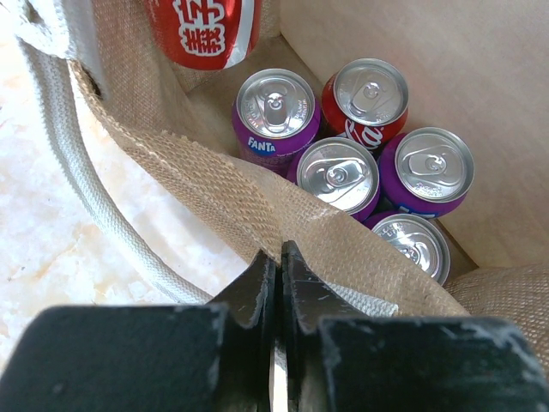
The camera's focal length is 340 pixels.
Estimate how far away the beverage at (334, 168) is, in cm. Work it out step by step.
Real span ~ 5.6 cm
Edge pixels: (303, 151), (378, 193)
Span in pixels = sqrt((378 - 303)**2 + (193 - 151)**2) = 86 px
Depth = focal length * real span / span in pixels = 340 * 5.6 / 86 = 22.1 cm
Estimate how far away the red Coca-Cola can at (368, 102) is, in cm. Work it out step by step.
Real span ~ 6.3 cm
Edge pixels: (325, 86), (407, 117)
Span in pixels = sqrt((407 - 325)**2 + (117 - 86)**2) = 88 px
Depth = focal length * real span / span in pixels = 340 * 6.3 / 88 = 24.3 cm
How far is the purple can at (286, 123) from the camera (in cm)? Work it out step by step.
Real span ~ 6.0 cm
Edge pixels: (235, 102), (315, 135)
Span in pixels = sqrt((315 - 235)**2 + (135 - 102)**2) = 87 px
Depth = focal length * real span / span in pixels = 340 * 6.0 / 87 = 23.4 cm
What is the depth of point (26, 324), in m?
0.297
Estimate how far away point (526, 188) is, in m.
0.225
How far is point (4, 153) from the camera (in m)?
0.336
